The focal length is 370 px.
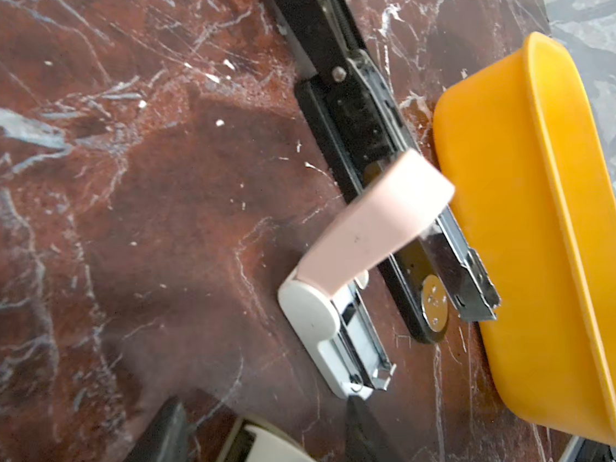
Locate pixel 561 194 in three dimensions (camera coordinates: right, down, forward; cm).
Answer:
(13.1, -1.9, 21.0)

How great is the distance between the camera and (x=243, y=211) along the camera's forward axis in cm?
14.3

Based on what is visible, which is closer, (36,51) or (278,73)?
(36,51)

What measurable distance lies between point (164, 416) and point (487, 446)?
0.24 meters

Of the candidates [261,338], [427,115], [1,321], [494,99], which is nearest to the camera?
[1,321]

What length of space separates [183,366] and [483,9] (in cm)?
44.5

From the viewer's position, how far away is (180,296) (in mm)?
120

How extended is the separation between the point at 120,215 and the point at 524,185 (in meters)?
0.21

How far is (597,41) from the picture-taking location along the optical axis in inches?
25.84

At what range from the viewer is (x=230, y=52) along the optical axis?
0.486ft

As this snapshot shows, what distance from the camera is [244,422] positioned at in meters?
0.13

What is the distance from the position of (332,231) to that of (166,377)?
0.07 meters

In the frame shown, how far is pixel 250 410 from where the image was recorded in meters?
0.13

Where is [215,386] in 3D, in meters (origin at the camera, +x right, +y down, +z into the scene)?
(-0.032, 0.049, 0.125)

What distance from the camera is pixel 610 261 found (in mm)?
333

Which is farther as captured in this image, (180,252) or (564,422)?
(564,422)

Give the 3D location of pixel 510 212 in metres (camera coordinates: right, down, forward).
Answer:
(0.116, -0.011, 0.231)

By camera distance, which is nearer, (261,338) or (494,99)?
(261,338)

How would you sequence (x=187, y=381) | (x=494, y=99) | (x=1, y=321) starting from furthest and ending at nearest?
1. (x=494, y=99)
2. (x=187, y=381)
3. (x=1, y=321)

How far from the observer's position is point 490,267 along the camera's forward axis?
24.8cm

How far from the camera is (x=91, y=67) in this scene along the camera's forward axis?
0.11m

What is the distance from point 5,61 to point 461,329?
0.866 feet

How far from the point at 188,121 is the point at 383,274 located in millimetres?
124
